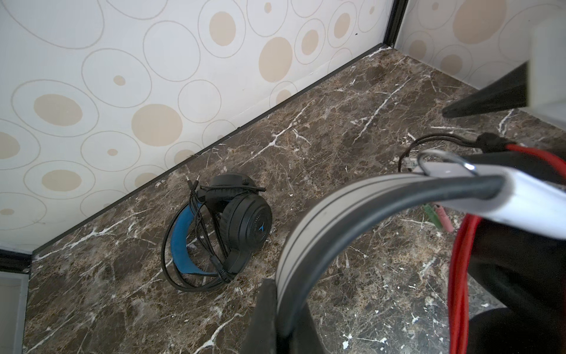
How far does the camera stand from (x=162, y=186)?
497mm

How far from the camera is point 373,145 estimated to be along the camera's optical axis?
0.463m

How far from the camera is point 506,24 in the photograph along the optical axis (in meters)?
0.454

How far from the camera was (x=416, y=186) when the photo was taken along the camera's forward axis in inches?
2.62

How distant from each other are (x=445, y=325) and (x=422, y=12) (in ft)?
2.394

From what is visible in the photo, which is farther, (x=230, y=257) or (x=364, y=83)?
(x=364, y=83)

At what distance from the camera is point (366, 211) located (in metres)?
0.066

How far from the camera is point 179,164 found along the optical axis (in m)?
0.547

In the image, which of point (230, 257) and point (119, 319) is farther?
point (119, 319)

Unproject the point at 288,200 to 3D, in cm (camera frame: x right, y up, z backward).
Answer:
(1.8, -4.8, -42.8)

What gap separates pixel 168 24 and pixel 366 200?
0.462 metres

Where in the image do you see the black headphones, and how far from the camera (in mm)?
(241,221), 315 mm

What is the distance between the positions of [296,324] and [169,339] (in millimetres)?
395

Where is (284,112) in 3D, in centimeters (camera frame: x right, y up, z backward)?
(1.2, 17.1, -56.2)

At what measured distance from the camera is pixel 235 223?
0.317 metres

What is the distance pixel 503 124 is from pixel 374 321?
1.603 ft

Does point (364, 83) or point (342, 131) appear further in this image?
point (364, 83)

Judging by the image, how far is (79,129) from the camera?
38.9cm
